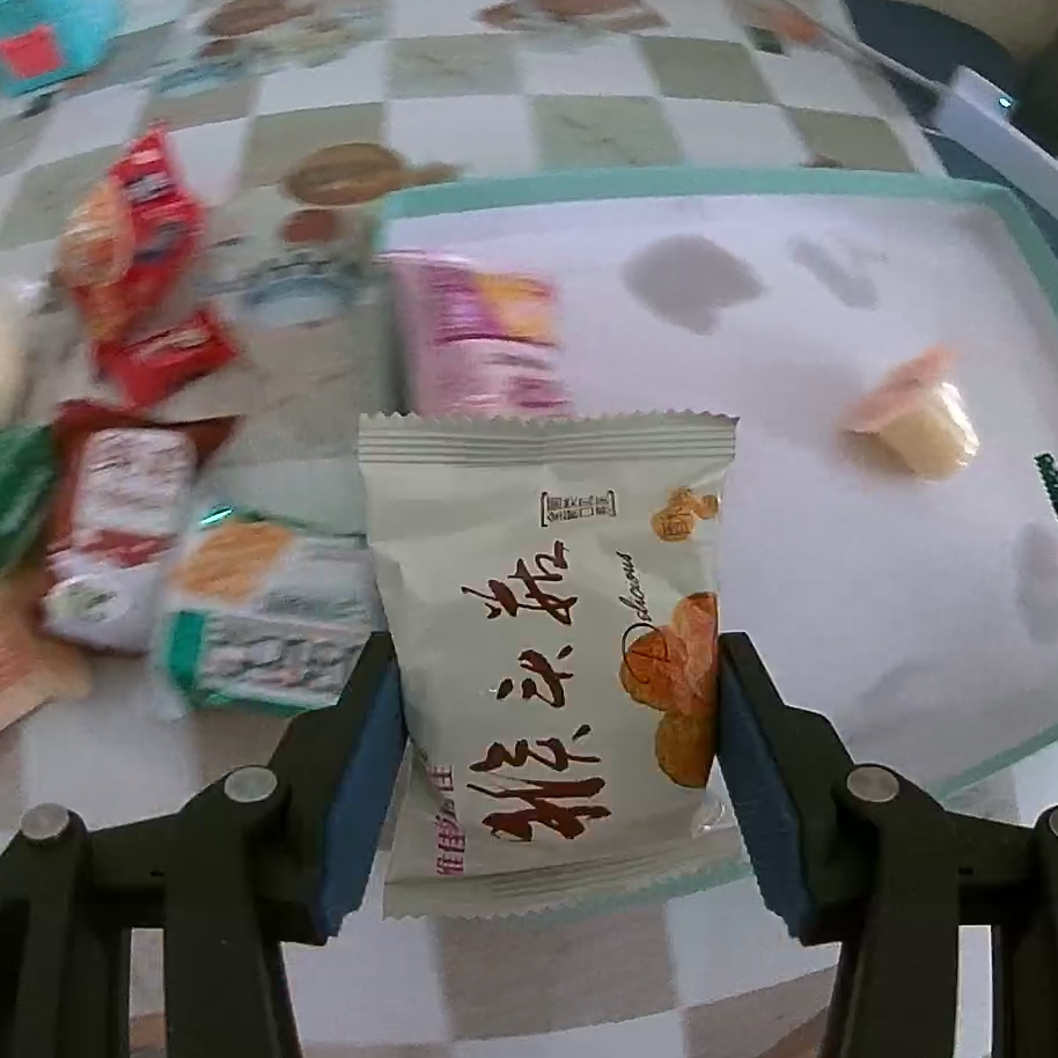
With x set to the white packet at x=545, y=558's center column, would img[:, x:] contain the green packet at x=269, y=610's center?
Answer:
no
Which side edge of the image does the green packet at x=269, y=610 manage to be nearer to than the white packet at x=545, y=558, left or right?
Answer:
left
